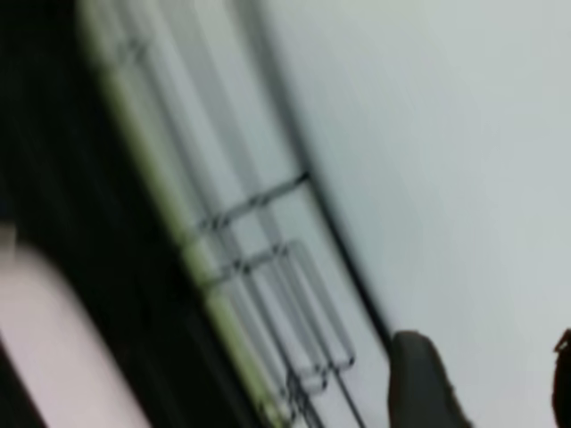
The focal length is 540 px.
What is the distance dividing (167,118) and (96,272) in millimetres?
126

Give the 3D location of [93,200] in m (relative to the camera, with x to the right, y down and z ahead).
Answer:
(-0.132, -0.022, 0.394)

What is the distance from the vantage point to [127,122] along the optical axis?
16.70 inches

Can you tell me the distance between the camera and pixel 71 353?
35.5 cm

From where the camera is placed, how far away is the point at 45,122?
1.264 ft

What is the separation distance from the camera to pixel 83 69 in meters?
0.413

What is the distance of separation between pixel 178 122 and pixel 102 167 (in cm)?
6.6

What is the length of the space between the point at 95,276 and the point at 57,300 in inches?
1.19

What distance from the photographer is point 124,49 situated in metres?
0.412

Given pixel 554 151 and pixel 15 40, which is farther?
pixel 15 40

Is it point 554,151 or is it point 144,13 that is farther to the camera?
point 144,13

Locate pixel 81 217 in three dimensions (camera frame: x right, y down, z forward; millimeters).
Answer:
(-137, -9, 385)

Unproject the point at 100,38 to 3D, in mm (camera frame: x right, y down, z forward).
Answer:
(-135, -147, 421)

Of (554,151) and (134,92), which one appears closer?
(554,151)

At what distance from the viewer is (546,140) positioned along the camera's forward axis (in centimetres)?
26.8

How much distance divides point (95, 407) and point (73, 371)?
0.028m

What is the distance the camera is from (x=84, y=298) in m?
0.370

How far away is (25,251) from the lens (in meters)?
0.354

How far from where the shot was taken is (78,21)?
41.9 centimetres

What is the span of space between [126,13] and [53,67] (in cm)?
6.6

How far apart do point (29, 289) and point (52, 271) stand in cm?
1.9
